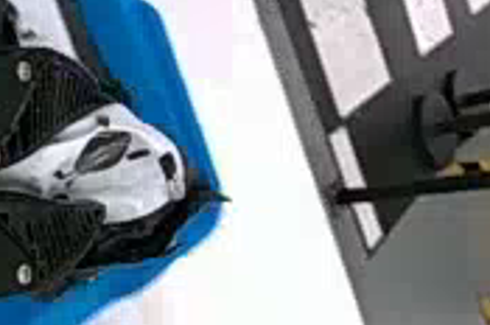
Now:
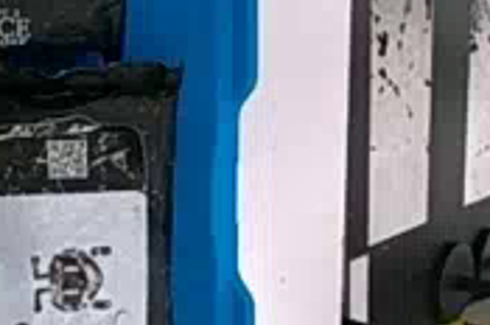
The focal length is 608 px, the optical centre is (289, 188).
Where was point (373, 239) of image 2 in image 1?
[344, 110]
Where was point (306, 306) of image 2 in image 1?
[244, 77]
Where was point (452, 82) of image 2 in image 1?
out of view
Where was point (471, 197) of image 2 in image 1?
[426, 45]
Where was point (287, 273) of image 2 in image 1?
[213, 47]
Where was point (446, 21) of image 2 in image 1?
out of view
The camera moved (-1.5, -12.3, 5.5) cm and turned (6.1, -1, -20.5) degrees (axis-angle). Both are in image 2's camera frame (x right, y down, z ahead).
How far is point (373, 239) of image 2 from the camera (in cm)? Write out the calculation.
Same point in image 1: (344, 110)
Lens distortion: small
With the camera's turn undone = (344, 110) rotated by (-6.1, 1, 20.5) degrees = (366, 200)
Shift in y = 200 - 239 = -39 px
Pixels from centre = 200 - 188 = 12 px
Depth = (focal length × move down - pixels from centre × move ahead) / shift = (608 × (-12.3) - 12 × 5.5) / (-39) = (-7478.4 - 66) / (-39) = -7544.4 / (-39) = 193.4 cm
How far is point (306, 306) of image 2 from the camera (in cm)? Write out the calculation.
Same point in image 1: (244, 77)
Lens distortion: small
With the camera's turn undone = (244, 77) rotated by (-6.1, 1, 20.5) degrees = (285, 135)
Shift in y = 135 - 306 = -171 px
Pixels from centre = 135 - 188 = -53 px
Depth = (focal length × move down - pixels from centre × move ahead) / shift = (608 × (-12.3) - (-53) × 5.5) / (-171) = (-7478.4 - (-291.5)) / (-171) = -7186.9 / (-171) = 42.0 cm
